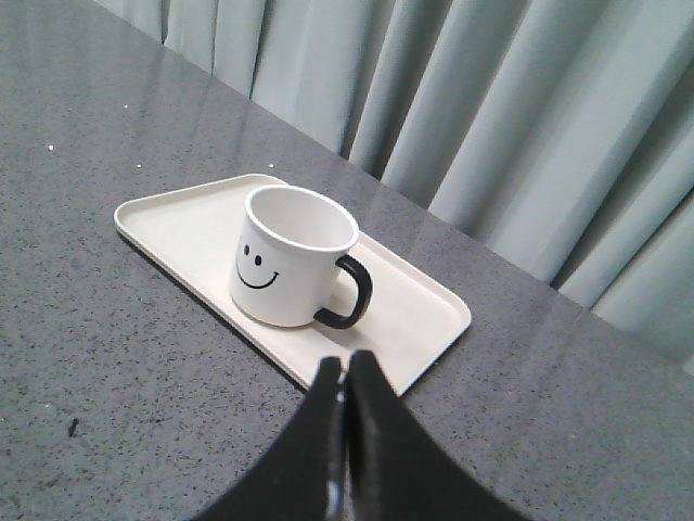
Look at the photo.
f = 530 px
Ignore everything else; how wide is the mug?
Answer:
0.103 meters.
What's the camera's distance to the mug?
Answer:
0.412 meters.
